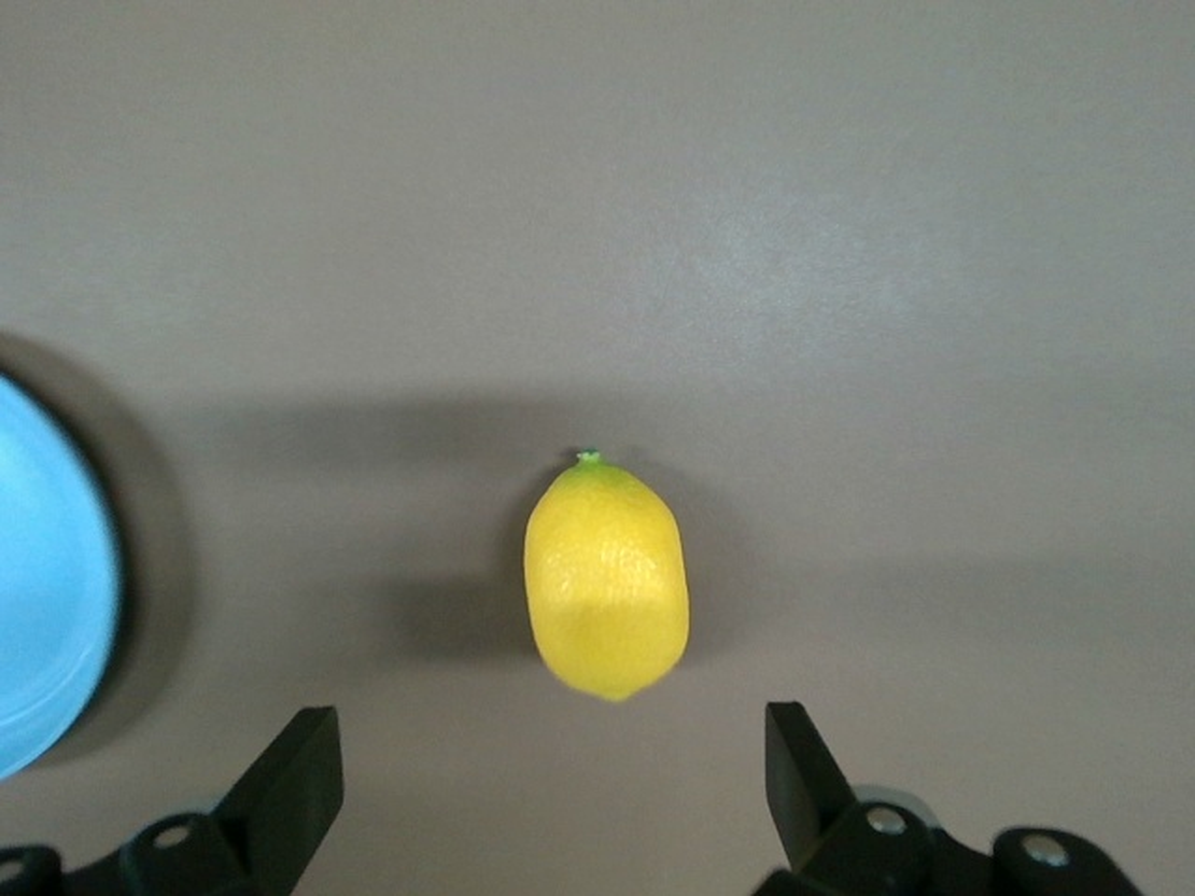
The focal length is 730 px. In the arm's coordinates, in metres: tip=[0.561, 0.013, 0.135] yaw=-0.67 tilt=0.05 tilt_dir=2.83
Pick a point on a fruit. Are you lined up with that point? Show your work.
Fruit: at (605, 581)
Spot straight below the gripper: (578, 592)
Gap right in the image ≈ 0.009 m
Gap up in the image ≈ 0.005 m
Image right, in the arm's axes = (cos(yaw), sin(yaw)) = (cos(-0.67), sin(-0.67)) = (0.784, -0.621)
Image up, in the arm's axes = (-sin(yaw), cos(yaw)) = (0.621, 0.784)
Move = gap right · image right + gap up · image up = 0.009 · (0.784, -0.621) + 0.005 · (0.621, 0.784) = (0.010, -0.002) m
Goal = tip + move = (0.561, 0.013) + (0.010, -0.002) = (0.571, 0.011) m
Length of the move = √(0.010² + (-0.002)²) = 0.010 m
Lined up (within 0.02 m)? 0.010 < 0.02, so yes
